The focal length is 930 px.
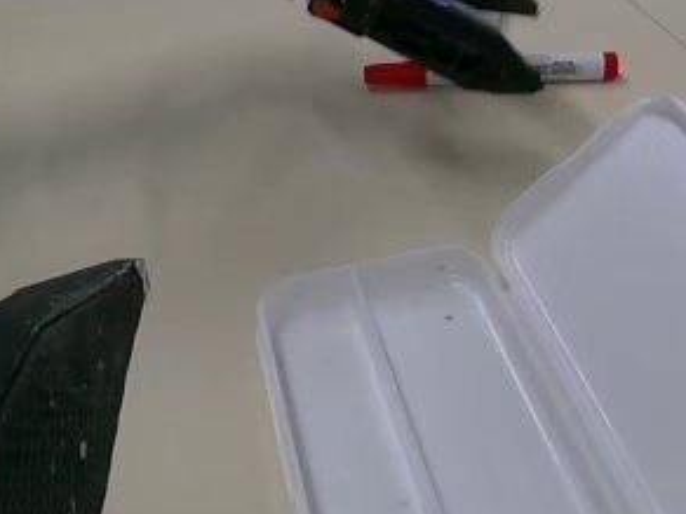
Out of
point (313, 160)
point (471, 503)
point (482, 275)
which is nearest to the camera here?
point (471, 503)

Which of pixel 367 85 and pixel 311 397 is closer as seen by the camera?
pixel 311 397

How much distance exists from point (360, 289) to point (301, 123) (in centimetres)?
12.2

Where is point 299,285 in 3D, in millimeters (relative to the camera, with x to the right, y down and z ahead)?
(-15, 10, 345)

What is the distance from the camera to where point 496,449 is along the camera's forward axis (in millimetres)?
286

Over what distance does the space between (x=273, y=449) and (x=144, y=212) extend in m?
0.137

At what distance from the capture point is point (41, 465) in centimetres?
7.5

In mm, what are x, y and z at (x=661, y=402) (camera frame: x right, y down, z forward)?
(92, 42, 265)

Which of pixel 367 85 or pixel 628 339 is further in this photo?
pixel 367 85

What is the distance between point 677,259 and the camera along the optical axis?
280mm

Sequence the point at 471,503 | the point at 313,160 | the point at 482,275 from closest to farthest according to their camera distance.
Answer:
the point at 471,503, the point at 482,275, the point at 313,160

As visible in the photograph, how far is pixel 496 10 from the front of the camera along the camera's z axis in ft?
1.302

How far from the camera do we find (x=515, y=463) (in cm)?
28.0

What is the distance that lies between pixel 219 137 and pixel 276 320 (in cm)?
12.8

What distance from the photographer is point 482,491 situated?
275mm

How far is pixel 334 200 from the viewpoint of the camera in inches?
15.30

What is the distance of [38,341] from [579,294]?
24.9cm

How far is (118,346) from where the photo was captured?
0.094m

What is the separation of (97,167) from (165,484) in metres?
0.179

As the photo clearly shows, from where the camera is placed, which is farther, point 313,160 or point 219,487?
point 313,160

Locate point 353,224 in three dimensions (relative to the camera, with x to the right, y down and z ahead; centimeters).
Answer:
(0.5, -1.3, 37.6)

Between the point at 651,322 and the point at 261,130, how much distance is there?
216mm

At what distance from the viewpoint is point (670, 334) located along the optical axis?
27.1cm
